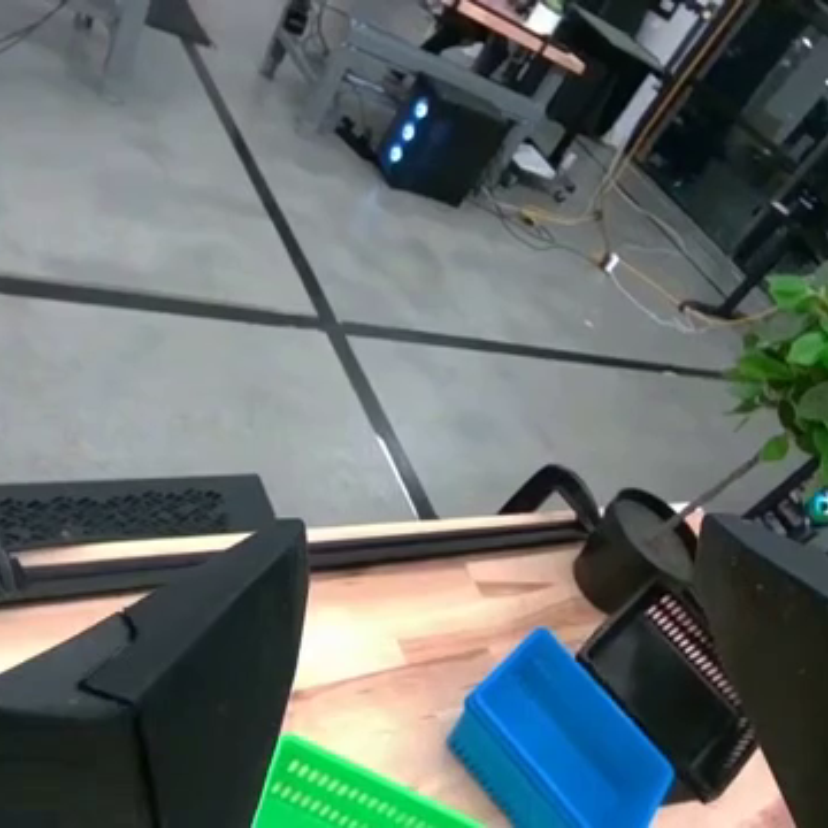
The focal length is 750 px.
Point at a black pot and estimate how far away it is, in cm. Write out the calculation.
Pixel: (629, 555)
Endpoints: (594, 532), (676, 583)
Size in pixels = √((676 - 594)² + (583 - 532)²) = 97 px
Actual size ≈ 9.5 cm
Depth = focal length × actual size / size in pixels = 750 × 9.5 / 97 = 73.5 cm
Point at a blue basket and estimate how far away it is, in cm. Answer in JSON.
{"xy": [589, 792], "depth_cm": 60.0}
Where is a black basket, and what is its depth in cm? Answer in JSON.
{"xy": [649, 658], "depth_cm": 71.8}
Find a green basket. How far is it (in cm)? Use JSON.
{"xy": [323, 792], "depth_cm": 45.8}
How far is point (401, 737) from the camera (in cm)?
56.3
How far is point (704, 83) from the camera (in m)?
4.907
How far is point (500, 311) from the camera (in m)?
3.126
